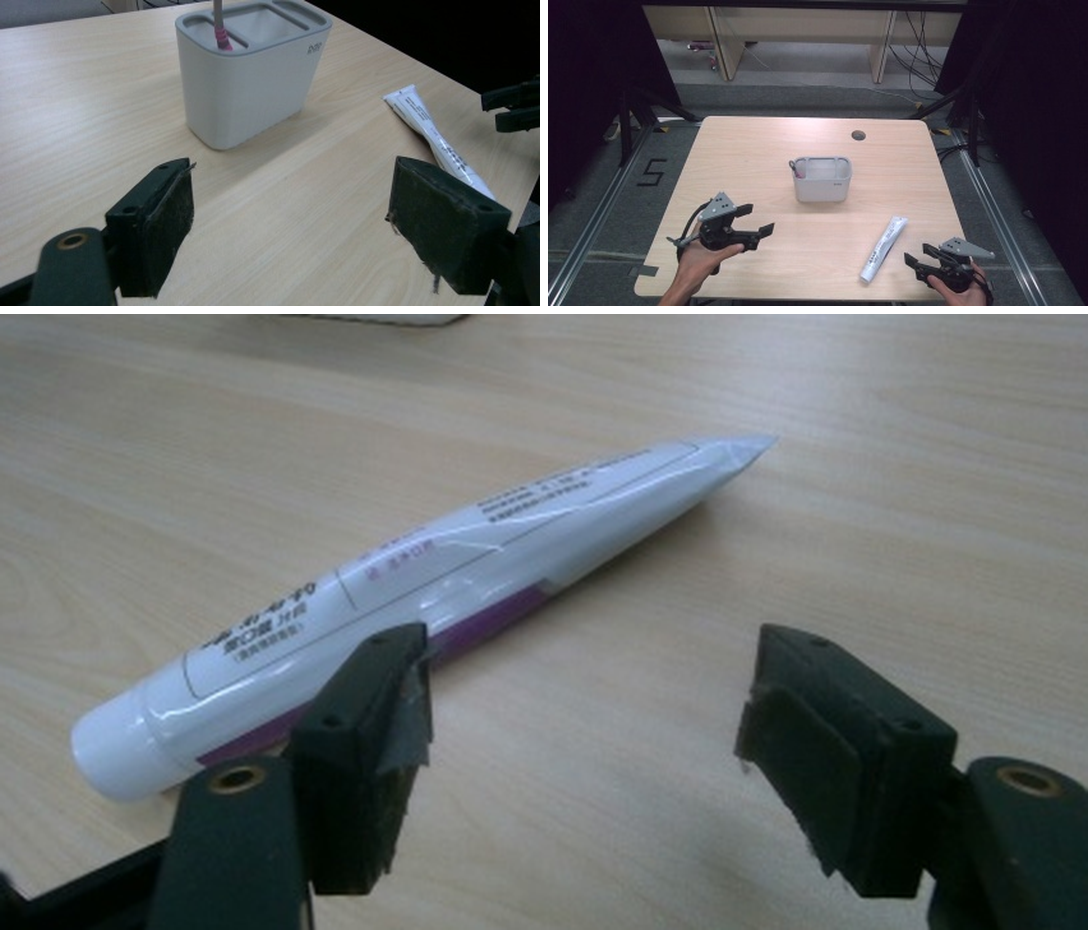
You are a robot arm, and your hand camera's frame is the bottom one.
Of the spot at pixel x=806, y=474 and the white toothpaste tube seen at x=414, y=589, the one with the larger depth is the spot at pixel x=806, y=474.
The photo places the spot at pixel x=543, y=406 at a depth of 23 cm.
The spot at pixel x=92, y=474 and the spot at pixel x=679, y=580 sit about 26 cm from each other.
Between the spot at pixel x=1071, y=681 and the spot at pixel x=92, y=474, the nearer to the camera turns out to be the spot at pixel x=1071, y=681.
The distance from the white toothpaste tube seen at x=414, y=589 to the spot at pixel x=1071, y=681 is 16 cm.
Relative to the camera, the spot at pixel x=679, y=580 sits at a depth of 17 cm.
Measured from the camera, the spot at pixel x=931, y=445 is 18 cm away.
